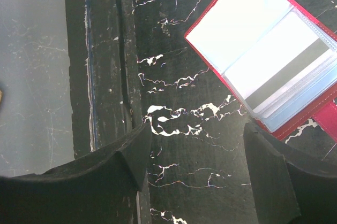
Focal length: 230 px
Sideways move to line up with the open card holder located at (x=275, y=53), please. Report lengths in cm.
7.3 centimeters to the right
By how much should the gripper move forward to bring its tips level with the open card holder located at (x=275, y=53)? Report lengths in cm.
about 8.8 centimeters
